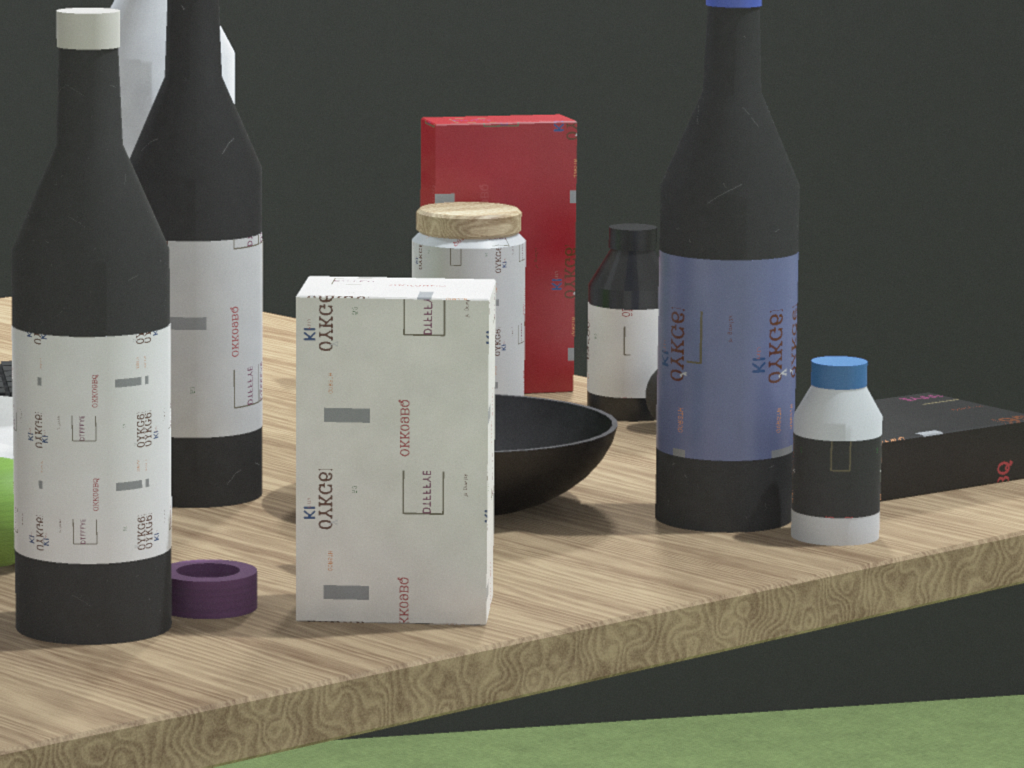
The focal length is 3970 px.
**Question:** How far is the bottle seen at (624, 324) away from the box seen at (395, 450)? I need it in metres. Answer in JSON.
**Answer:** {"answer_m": 0.54}

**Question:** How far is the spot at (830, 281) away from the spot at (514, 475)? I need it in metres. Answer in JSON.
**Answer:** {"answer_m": 2.85}

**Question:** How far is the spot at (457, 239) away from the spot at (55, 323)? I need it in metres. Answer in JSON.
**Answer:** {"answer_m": 0.62}

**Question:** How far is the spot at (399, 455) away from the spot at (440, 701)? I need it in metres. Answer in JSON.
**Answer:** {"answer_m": 0.13}

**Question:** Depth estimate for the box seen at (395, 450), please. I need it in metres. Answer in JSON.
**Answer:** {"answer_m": 1.94}

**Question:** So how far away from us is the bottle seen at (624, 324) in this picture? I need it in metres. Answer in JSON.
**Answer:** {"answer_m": 2.46}

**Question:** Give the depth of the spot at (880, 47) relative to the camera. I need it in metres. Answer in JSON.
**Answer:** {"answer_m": 4.93}

